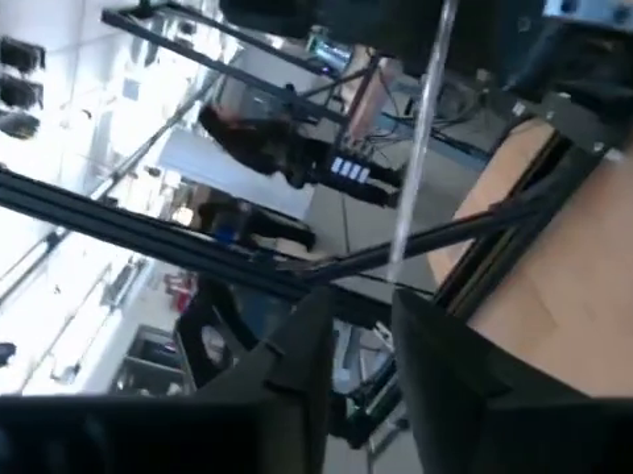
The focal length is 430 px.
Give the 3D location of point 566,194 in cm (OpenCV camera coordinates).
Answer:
(27.5, -4.7, 46.2)

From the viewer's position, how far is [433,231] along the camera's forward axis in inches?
19.65

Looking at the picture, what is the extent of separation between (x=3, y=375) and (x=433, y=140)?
457.4 centimetres

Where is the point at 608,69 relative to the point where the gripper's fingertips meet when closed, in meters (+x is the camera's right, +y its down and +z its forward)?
(0.111, -0.089, 0.067)

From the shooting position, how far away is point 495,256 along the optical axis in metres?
0.528

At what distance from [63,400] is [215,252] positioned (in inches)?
19.65

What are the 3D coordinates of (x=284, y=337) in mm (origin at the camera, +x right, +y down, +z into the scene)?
(-6, 18, 76)

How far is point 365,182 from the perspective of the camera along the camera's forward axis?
1.918 meters

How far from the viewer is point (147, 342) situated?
4.687 metres

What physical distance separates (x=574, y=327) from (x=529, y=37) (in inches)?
13.20

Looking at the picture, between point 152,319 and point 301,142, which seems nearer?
point 301,142

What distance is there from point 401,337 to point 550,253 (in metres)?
0.437

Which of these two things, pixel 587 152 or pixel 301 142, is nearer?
pixel 587 152

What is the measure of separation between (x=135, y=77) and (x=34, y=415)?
4869 millimetres

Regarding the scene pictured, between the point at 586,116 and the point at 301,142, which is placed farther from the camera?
the point at 301,142

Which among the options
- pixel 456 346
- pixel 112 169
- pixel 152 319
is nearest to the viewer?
pixel 456 346

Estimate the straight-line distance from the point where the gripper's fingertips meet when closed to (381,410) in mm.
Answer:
640

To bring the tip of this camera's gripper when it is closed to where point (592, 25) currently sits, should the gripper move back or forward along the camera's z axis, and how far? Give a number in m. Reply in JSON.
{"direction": "forward", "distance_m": 0.056}

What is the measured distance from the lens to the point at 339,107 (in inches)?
74.74

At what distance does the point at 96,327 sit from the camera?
15.155 feet

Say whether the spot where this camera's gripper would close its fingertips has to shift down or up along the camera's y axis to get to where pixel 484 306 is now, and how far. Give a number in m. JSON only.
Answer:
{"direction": "down", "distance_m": 0.071}

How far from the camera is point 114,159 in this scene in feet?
14.072

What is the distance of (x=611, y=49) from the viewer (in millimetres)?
173

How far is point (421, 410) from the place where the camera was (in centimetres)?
8.6

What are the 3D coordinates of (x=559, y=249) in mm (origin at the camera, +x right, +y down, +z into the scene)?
(263, 13, 453)

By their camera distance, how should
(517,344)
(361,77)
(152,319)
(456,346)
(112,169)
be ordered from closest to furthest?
(456,346) < (517,344) < (361,77) < (112,169) < (152,319)

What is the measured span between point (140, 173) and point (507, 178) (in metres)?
4.402
